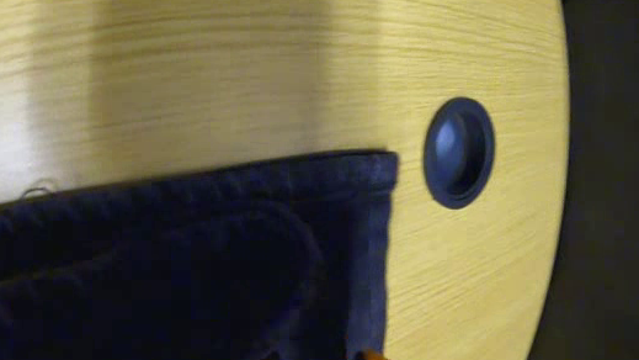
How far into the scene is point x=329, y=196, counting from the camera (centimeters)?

17.0

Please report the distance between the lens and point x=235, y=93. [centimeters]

14.9

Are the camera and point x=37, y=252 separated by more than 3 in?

yes

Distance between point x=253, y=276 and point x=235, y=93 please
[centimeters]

8.2

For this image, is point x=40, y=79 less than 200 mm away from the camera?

yes

